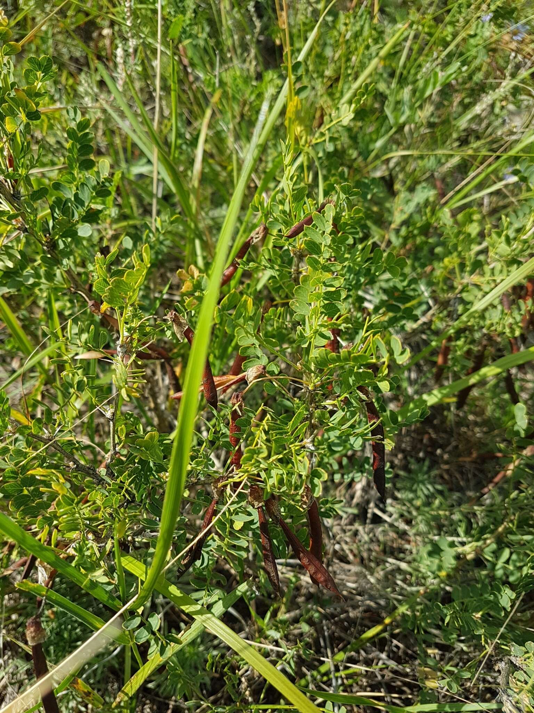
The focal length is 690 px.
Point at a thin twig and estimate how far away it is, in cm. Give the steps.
Position in the image: (68, 457)
Opposite edges: (30, 433), (102, 480)
Span in the image = √((102 - 30)² + (480 - 433)²) = 86 px
True span ≈ 2.7 cm
Depth = focal length × true span / span in the image = 690 × 2.7 / 86 = 21.7 cm
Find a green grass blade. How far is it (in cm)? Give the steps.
Position in the image: (150, 140)
Opposite edges: (99, 63), (194, 216)
Span in the image = √((194 - 99)² + (216 - 63)²) = 180 px
True span ≈ 7.8 cm
Depth = focal length × true span / span in the image = 690 × 7.8 / 180 = 29.9 cm
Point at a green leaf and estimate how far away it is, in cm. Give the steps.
Position in the image: (180, 643)
Opposite edges: (114, 702), (250, 582)
Span in the image = √((250 - 114)² + (702 - 582)²) = 181 px
True span ≈ 5.9 cm
Depth = focal length × true span / span in the image = 690 × 5.9 / 181 = 22.5 cm
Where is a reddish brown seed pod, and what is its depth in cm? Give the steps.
Position in the image: (265, 538)
Opposite edges: (254, 485), (280, 597)
Span in the image = √((280 - 254)² + (597 - 485)²) = 115 px
True span ≈ 3.5 cm
Depth = focal length × true span / span in the image = 690 × 3.5 / 115 = 21.0 cm
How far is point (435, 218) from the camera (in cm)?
31.0
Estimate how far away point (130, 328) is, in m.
0.208
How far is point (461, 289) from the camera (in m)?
0.299
